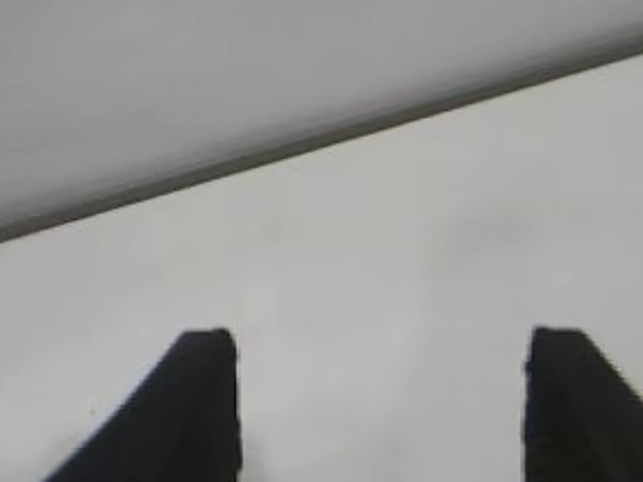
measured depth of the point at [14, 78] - 254 mm
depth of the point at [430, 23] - 295 mm
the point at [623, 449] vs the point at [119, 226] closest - The point at [623, 449]
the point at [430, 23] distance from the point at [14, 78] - 104 mm
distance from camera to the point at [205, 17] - 259 mm
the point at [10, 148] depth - 278 mm
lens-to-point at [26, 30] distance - 241 mm
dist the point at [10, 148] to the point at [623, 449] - 209 mm
